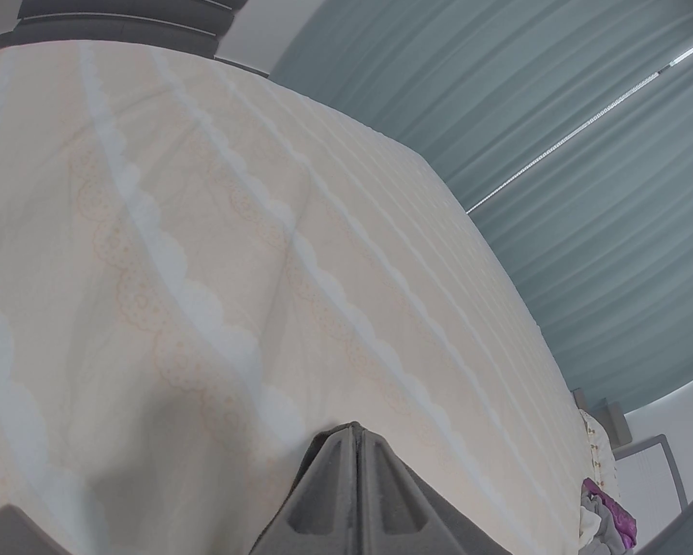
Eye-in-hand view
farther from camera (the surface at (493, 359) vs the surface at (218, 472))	the surface at (493, 359)
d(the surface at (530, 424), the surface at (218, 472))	39.1 cm
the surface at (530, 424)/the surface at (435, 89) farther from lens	the surface at (435, 89)
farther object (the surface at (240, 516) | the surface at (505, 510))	the surface at (505, 510)
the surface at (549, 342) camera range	113.6 cm
